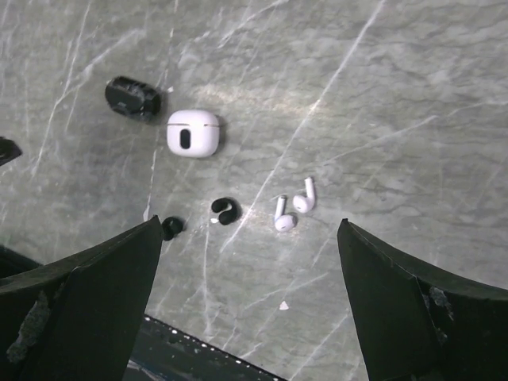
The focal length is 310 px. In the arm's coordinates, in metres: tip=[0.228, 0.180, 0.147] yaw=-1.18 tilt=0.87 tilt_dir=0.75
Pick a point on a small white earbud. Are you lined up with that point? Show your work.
Small white earbud: pixel (304, 204)
Spot straight below the gripper: (315, 198)
Gap right in the picture ≈ -0.009 m
Gap up in the picture ≈ -0.005 m
Picture right, in the arm's axes = (cos(yaw), sin(yaw)) = (cos(-1.18), sin(-1.18)) = (0.381, -0.925)
Picture up, in the arm's axes = (-sin(yaw), cos(yaw)) = (0.925, 0.381)
Move = gap right × picture right + gap up × picture up = -0.009 × (0.381, -0.925) + (-0.005) × (0.925, 0.381) = (-0.008, 0.006) m
Target = tip + move = (0.228, 0.180) + (-0.008, 0.006) = (0.220, 0.186) m
Length of the move = √((-0.008)² + 0.006²) = 0.010 m
Lined up (within 0.02 m)? 0.010 < 0.02, so yes
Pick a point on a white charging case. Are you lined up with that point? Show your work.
White charging case: pixel (193, 128)
Spot straight below the gripper: (315, 198)
Gap right in the picture ≈ -0.109 m
Gap up in the picture ≈ 0.062 m
Picture right, in the arm's axes = (cos(yaw), sin(yaw)) = (cos(-1.18), sin(-1.18)) = (0.381, -0.925)
Picture up, in the arm's axes = (-sin(yaw), cos(yaw)) = (0.925, 0.381)
Move = gap right × picture right + gap up × picture up = -0.109 × (0.381, -0.925) + 0.062 × (0.925, 0.381) = (0.016, 0.124) m
Target = tip + move = (0.228, 0.180) + (0.016, 0.124) = (0.244, 0.304) m
Length of the move = √(0.016² + 0.124²) = 0.125 m
Lined up (within 0.02 m)? 0.125 ≥ 0.02, so no
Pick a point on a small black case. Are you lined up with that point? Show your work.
Small black case: pixel (131, 98)
Spot straight below the gripper: (315, 198)
Gap right in the picture ≈ -0.181 m
Gap up in the picture ≈ 0.096 m
Picture right, in the arm's axes = (cos(yaw), sin(yaw)) = (cos(-1.18), sin(-1.18)) = (0.381, -0.925)
Picture up, in the arm's axes = (-sin(yaw), cos(yaw)) = (0.925, 0.381)
Move = gap right × picture right + gap up × picture up = -0.181 × (0.381, -0.925) + 0.096 × (0.925, 0.381) = (0.020, 0.204) m
Target = tip + move = (0.228, 0.180) + (0.020, 0.204) = (0.248, 0.384) m
Length of the move = √(0.020² + 0.204²) = 0.205 m
Lined up (within 0.02 m)? 0.205 ≥ 0.02, so no
